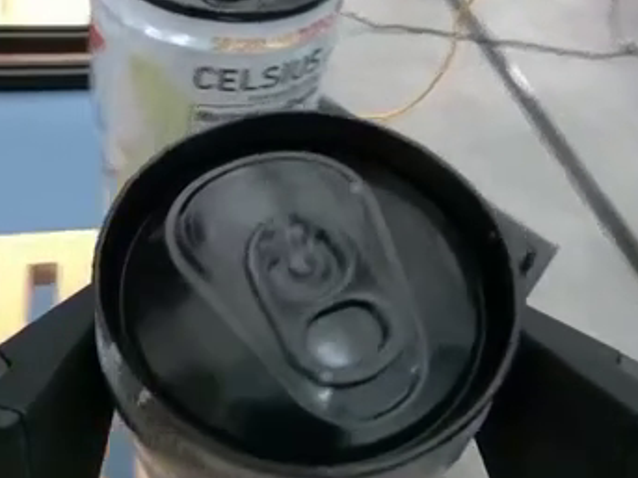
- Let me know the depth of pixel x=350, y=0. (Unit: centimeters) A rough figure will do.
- 223 centimeters
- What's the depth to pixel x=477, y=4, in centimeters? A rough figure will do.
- 237 centimeters
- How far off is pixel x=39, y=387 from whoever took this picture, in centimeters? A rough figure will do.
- 6 centimeters
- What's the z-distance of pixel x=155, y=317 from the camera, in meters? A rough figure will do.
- 0.08 meters
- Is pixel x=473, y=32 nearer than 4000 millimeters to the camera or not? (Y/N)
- Y
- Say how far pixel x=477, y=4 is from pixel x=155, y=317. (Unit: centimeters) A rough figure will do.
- 254 centimeters
